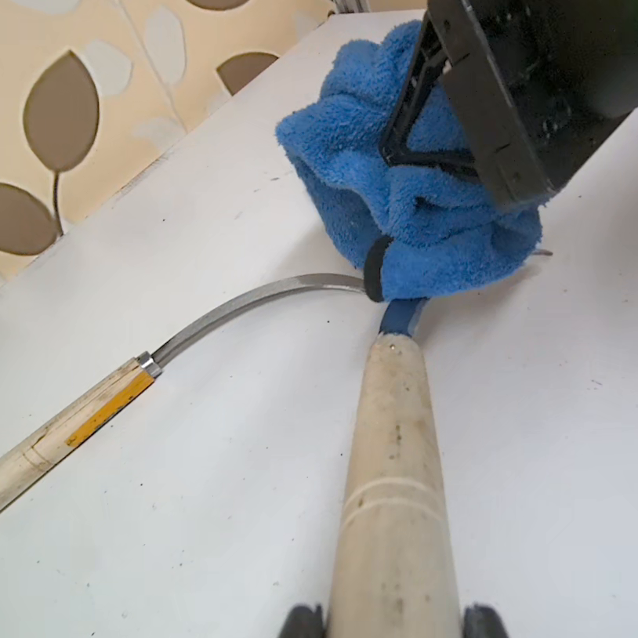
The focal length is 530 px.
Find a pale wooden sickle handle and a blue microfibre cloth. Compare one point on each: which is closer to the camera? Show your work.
Pale wooden sickle handle: at (16, 470), depth ~ 33.4 cm
Blue microfibre cloth: at (461, 245), depth ~ 25.9 cm
Depths: 25.9 < 33.4
Answer: blue microfibre cloth
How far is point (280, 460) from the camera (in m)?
0.29
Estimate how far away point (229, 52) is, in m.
0.68
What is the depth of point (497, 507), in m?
0.24
